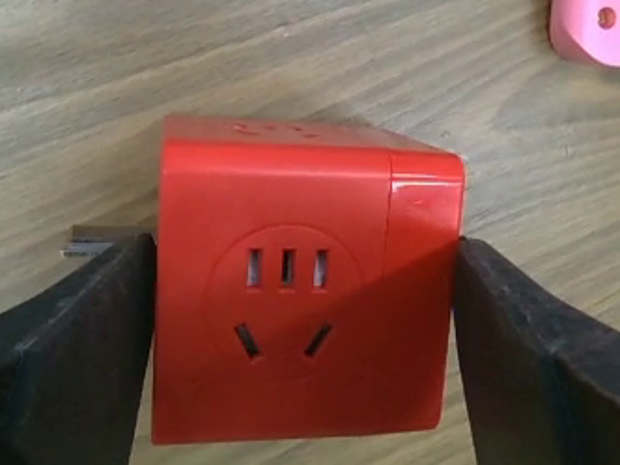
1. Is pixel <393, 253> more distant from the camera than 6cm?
yep
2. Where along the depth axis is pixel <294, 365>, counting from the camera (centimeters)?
About 13.7cm.
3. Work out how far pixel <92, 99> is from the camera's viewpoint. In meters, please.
The camera is 0.180m from pixel <92, 99>.
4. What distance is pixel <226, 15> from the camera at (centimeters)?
Roughly 18.1cm.
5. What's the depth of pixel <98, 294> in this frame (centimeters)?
That's 11.5cm.
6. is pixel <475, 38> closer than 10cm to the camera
nope
